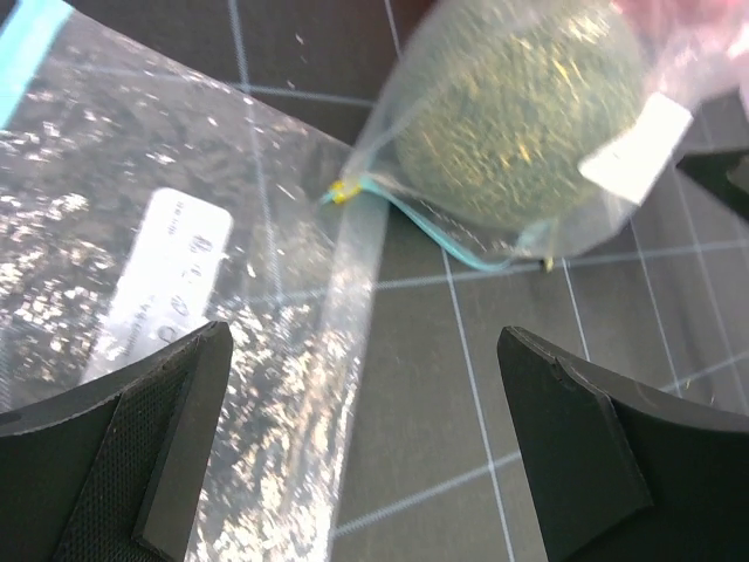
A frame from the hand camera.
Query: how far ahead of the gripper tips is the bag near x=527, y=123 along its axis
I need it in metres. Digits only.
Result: 0.084
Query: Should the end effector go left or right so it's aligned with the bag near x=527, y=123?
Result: right
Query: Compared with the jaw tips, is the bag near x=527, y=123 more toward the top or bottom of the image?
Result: top
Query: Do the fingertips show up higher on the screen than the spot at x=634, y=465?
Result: yes
